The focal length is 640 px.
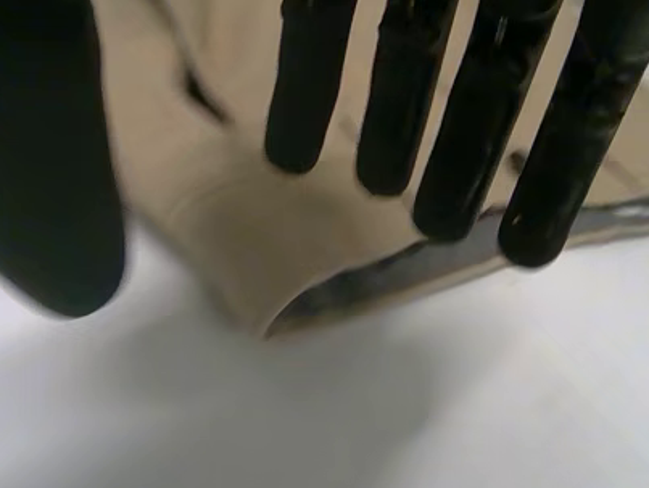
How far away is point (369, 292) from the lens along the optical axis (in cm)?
21.0

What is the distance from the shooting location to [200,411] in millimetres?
158

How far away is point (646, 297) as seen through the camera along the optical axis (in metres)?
0.284

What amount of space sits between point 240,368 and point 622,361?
15.3 centimetres

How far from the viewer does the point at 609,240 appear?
0.310 m

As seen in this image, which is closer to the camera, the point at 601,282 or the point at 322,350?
the point at 322,350

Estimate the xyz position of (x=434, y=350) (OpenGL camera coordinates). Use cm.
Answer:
(3.6, -3.5, -20.6)

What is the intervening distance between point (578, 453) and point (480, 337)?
0.159 ft

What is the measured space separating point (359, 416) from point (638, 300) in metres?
0.167

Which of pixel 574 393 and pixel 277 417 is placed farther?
pixel 574 393

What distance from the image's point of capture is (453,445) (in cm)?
18.0

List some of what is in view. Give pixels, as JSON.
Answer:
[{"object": "shorts", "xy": [279, 248]}]

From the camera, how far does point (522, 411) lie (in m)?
0.201

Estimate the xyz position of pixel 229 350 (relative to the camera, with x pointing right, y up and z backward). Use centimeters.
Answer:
(-2.6, -3.0, -17.5)

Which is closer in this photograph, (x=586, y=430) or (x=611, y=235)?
(x=586, y=430)

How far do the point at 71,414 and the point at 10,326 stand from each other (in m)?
0.029

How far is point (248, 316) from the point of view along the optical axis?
0.182m

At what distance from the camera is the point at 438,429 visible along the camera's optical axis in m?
0.182
